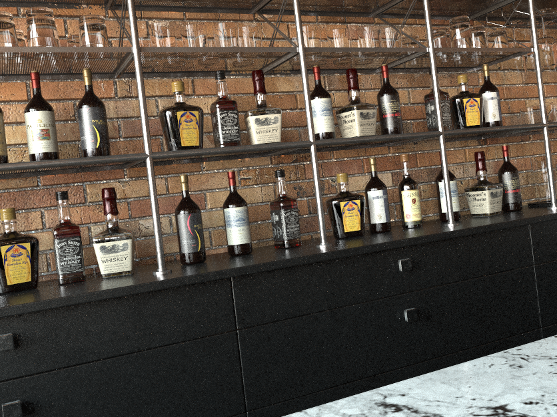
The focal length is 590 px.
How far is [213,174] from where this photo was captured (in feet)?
7.34

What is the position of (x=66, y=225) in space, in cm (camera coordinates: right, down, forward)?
(-64, 5, 179)

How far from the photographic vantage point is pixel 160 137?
7.14ft

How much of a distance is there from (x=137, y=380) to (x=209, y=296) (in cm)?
30

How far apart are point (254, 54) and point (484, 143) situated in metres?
1.33

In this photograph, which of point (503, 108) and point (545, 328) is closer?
point (545, 328)

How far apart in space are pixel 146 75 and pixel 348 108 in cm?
75

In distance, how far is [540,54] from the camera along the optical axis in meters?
2.58

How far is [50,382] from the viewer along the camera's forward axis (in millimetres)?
1529

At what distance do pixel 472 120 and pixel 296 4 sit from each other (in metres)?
0.95

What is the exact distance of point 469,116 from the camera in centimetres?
247

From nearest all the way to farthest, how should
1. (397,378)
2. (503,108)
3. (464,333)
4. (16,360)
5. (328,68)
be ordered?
(16,360) → (397,378) → (464,333) → (328,68) → (503,108)

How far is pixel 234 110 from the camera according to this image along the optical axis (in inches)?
79.7

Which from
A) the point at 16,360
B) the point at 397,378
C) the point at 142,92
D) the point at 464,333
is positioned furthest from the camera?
the point at 464,333

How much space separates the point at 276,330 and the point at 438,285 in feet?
2.12

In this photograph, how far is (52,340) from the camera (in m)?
1.53

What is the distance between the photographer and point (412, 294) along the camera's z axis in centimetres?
202

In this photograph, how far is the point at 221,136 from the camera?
2.00 metres

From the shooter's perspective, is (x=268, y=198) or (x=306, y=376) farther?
(x=268, y=198)

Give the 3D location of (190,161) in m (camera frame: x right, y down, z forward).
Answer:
(-0.33, -0.18, 2.20)

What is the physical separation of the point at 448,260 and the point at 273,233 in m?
0.63

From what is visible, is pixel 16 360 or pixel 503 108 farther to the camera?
pixel 503 108

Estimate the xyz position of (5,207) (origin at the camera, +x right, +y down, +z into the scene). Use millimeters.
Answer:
(-890, -3, 1934)
